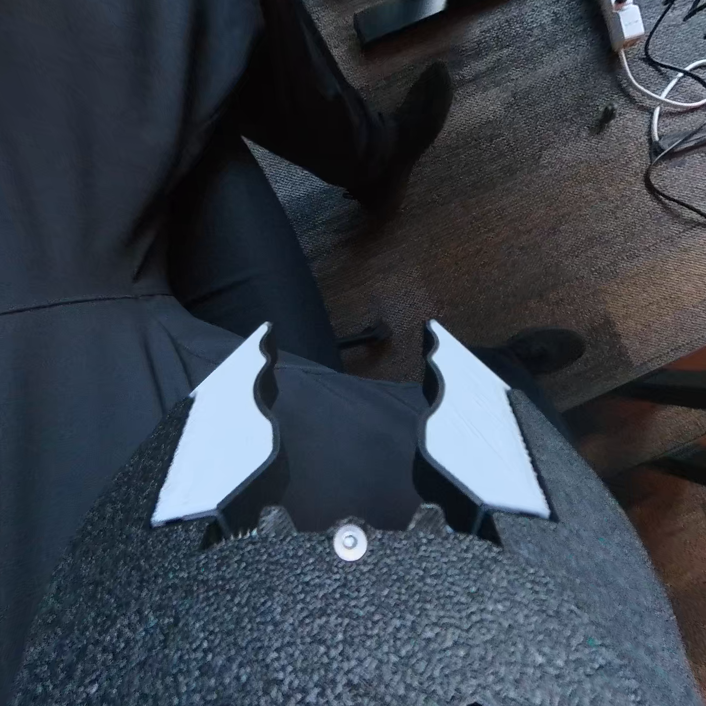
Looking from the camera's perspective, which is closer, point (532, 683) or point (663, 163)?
point (532, 683)

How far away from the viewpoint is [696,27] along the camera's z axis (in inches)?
28.55

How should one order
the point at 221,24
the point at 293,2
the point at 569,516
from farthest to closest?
the point at 293,2 → the point at 221,24 → the point at 569,516

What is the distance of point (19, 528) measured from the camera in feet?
0.39

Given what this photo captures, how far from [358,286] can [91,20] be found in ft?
1.90

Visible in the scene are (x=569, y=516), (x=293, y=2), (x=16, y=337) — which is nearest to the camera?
(x=569, y=516)

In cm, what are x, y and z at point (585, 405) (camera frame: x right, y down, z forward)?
(55.6, 12.5, 70.9)

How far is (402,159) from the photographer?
23.02 inches

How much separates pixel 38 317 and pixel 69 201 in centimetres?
6.9

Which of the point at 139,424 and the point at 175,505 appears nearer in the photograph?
the point at 175,505

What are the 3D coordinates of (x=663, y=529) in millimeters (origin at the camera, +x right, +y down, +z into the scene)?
(741, 421, 708)

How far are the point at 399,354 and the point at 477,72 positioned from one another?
709 millimetres

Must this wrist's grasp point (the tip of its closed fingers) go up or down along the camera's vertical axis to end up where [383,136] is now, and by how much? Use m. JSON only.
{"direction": "up", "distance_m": 0.358}

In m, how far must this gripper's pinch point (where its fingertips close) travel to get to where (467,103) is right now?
0.86

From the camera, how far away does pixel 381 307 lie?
712mm

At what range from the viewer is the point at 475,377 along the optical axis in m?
0.10

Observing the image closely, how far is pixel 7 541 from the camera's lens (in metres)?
0.11

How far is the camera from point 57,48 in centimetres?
14.9

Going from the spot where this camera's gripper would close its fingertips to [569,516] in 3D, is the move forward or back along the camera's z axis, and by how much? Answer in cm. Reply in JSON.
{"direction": "back", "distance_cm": 9.3}

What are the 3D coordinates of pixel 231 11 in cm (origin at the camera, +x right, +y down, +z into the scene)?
(-8.5, -24.0, 20.8)

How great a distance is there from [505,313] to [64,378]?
2.525 ft

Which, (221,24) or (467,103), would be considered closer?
(221,24)

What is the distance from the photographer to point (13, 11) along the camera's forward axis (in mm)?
138

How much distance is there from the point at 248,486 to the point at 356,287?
67.4 centimetres

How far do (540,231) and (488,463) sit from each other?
2.736 feet

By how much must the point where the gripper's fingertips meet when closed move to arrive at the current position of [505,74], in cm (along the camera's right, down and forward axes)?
(36.9, -66.2, 56.6)

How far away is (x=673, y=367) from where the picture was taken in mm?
690
